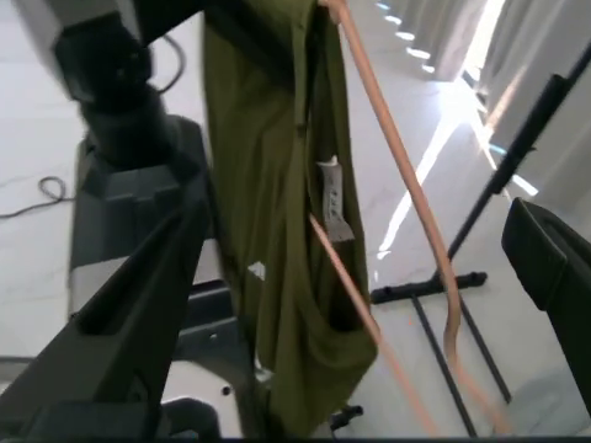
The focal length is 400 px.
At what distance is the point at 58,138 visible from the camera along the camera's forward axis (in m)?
1.54

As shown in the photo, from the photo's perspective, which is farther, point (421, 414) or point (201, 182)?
point (421, 414)

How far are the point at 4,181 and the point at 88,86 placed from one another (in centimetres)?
126.1

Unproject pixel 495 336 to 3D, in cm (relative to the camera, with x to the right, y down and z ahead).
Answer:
(61.1, 35.1, 115.8)

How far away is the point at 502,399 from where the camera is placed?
1.03m

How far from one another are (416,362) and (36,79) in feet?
6.17

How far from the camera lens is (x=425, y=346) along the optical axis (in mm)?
1123

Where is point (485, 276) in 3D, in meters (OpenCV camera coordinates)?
(0.628, 0.180, 1.257)

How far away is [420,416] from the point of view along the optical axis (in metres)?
1.00

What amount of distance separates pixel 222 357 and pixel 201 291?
66 mm

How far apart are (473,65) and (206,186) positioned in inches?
74.47

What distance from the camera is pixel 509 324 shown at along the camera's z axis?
118.8 cm

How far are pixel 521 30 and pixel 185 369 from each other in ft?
5.95

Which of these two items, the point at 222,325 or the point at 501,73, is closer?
the point at 222,325

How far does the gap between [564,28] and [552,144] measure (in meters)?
0.40

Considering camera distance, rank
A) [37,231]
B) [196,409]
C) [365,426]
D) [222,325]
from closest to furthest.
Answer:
[196,409]
[222,325]
[365,426]
[37,231]

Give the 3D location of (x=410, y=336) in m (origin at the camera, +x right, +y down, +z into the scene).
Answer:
(0.340, 0.338, 1.141)

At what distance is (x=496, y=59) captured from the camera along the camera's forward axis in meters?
1.73

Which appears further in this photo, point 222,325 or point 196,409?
point 222,325

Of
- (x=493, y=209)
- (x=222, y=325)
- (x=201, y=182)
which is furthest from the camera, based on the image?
(x=493, y=209)

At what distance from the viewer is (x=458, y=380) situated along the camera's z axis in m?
1.06

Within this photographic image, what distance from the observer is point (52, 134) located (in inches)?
60.87

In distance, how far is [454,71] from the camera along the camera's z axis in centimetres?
197.5
